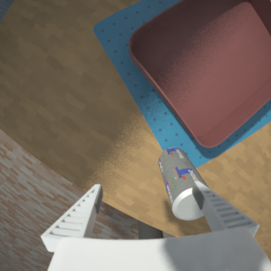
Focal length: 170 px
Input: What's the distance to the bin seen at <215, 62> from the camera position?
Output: Depth: 10.2 in.
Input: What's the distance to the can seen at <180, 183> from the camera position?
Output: Depth: 7.9 in.
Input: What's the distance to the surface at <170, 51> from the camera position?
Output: Depth: 10.0 in.
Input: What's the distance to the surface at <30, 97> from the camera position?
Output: Depth: 10.8 in.
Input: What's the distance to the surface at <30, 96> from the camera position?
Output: Depth: 10.8 in.
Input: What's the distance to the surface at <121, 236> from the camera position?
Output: Depth: 56.5 in.
